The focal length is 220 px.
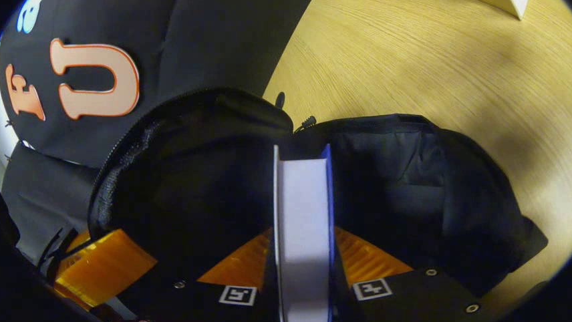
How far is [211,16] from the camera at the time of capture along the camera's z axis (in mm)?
356

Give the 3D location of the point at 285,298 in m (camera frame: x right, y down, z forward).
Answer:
(-0.001, 0.089, 0.098)

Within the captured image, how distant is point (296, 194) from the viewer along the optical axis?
11.7cm

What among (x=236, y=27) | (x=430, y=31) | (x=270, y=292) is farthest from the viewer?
(x=236, y=27)

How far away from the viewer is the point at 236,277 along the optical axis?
8.6 centimetres

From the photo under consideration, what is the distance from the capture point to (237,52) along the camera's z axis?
1.554 feet

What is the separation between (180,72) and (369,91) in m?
0.461

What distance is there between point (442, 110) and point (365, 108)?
11.4 cm

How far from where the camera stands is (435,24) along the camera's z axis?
5.89 inches

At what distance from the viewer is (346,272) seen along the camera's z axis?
0.087 meters

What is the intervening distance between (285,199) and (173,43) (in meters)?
0.498

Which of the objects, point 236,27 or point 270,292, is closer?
point 270,292

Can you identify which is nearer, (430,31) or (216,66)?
(430,31)

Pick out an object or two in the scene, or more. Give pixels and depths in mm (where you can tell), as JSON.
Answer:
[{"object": "black schoolbag", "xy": [396, 173]}, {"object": "book", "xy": [303, 246], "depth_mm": 109}]

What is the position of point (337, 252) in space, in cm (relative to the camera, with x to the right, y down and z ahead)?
(2.8, 5.8, 10.6)

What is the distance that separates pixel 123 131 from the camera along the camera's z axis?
55.3cm

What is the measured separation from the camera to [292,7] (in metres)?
0.402

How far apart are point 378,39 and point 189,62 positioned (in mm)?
440
